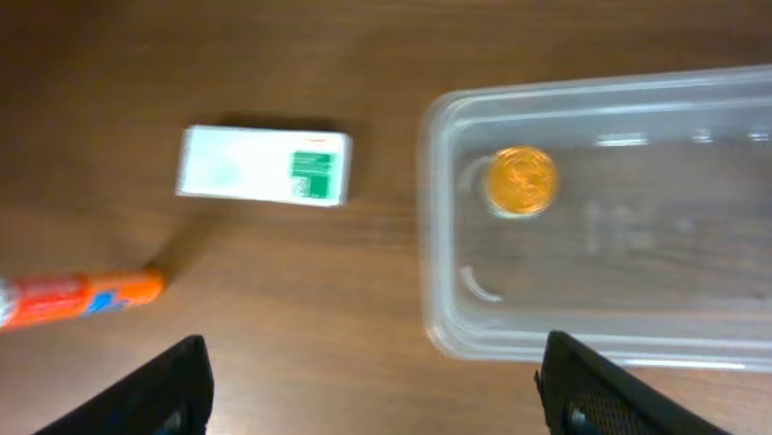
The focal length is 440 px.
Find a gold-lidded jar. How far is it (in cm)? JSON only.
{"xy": [521, 180], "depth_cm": 26.0}
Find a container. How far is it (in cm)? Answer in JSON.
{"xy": [656, 266], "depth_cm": 28.9}
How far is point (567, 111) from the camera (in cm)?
22.8
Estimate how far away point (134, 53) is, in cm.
38.8
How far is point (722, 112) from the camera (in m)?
0.281
